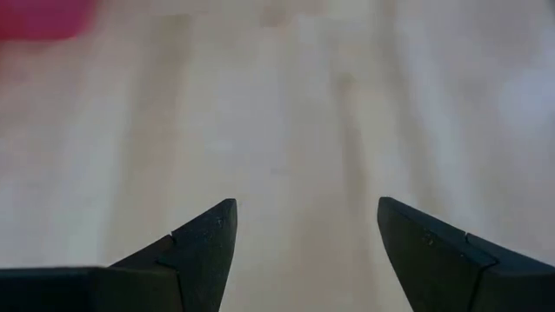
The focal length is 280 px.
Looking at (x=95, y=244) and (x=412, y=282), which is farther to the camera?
(x=95, y=244)

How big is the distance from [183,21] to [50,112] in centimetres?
15.1

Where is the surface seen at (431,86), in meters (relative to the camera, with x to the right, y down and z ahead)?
(0.135, -0.061, 0.246)

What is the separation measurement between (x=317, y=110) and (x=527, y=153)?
0.169 m

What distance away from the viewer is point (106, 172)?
22.9 cm

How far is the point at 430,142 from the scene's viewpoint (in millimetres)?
226

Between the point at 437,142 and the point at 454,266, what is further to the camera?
the point at 437,142

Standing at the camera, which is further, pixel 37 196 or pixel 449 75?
pixel 449 75

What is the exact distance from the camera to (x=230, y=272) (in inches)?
7.71

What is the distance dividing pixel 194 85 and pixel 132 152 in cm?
8.0

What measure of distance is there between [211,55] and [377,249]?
8.79 inches

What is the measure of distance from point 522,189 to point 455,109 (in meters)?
0.078

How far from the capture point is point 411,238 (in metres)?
0.082

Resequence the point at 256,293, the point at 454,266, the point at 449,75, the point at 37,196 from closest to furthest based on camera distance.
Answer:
the point at 454,266, the point at 256,293, the point at 37,196, the point at 449,75

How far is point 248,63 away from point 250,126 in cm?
6.7

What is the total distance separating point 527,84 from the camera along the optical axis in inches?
9.55

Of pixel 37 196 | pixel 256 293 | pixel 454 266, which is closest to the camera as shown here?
pixel 454 266

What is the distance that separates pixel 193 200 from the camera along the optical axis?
21.7cm

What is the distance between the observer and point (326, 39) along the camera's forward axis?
27.2cm

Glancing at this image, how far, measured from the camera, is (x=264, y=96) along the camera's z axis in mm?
250

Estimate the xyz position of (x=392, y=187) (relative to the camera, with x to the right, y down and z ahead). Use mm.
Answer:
(88, 24, 214)

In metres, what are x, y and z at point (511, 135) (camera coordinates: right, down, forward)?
(0.190, -0.017, 0.225)

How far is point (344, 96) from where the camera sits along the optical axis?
24.6cm
